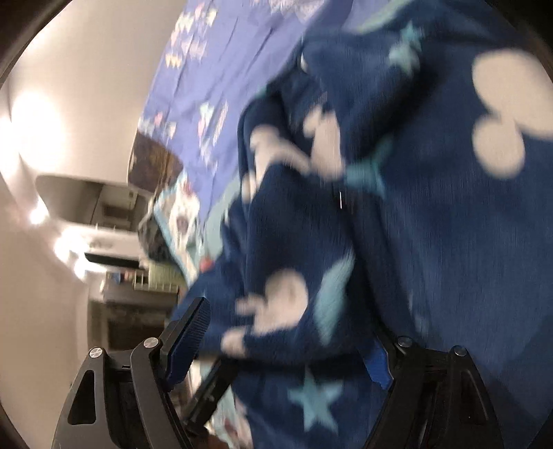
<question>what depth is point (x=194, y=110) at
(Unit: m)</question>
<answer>0.701 metres</answer>
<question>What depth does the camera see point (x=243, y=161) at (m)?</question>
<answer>0.197 metres</answer>
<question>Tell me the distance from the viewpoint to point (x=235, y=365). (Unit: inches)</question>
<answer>6.2 inches</answer>
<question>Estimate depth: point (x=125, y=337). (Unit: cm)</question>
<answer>343.0 centimetres</answer>
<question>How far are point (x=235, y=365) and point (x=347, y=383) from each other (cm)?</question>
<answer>10.2 centimetres</answer>
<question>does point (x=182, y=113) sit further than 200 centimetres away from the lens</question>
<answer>no</answer>
